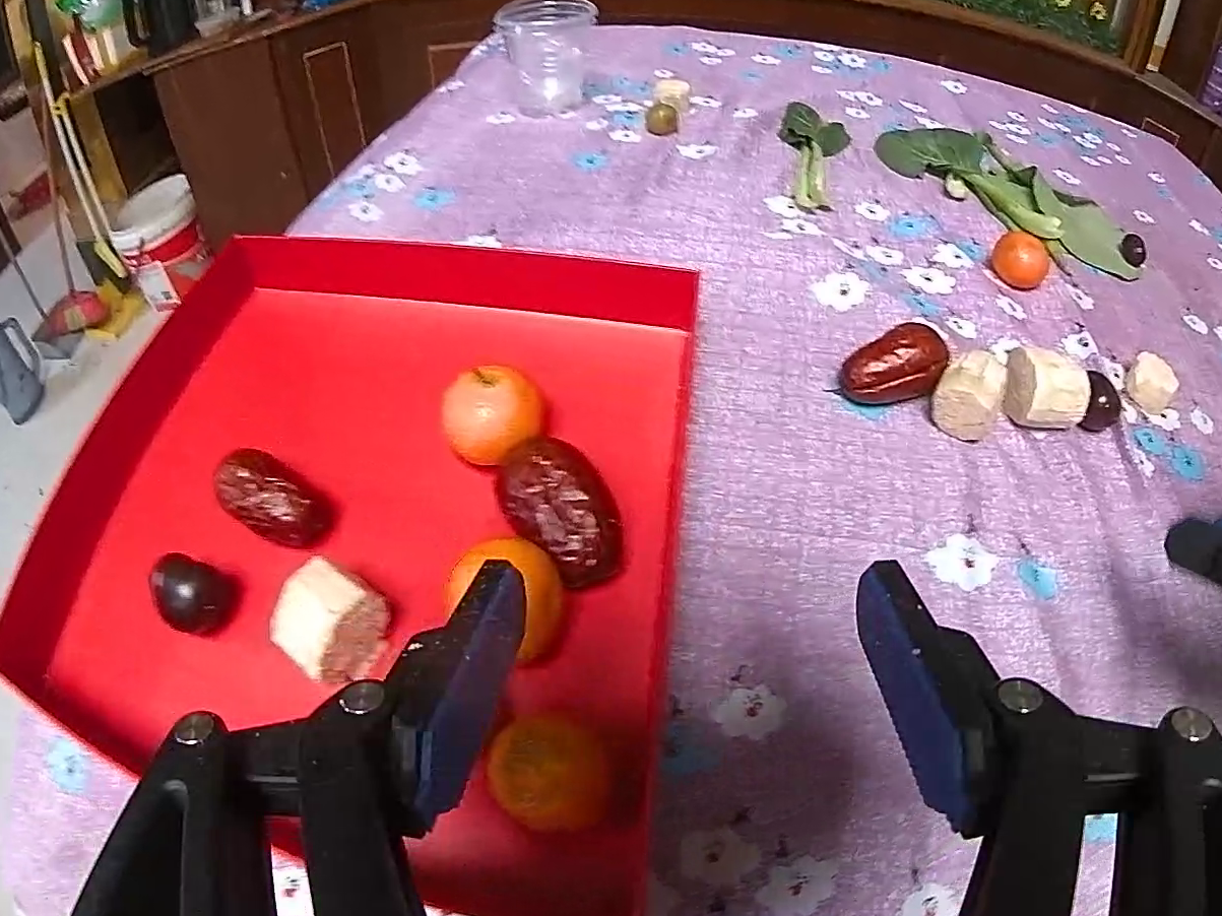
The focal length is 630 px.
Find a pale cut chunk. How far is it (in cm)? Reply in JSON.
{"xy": [330, 623], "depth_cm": 14.1}
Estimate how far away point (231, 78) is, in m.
0.975
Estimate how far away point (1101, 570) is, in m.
0.200
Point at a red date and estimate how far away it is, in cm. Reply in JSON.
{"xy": [894, 364], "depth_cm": 24.0}
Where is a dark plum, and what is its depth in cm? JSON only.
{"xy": [193, 592], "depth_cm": 14.3}
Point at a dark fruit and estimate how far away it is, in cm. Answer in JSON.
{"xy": [1099, 414], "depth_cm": 24.1}
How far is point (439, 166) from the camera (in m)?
0.379
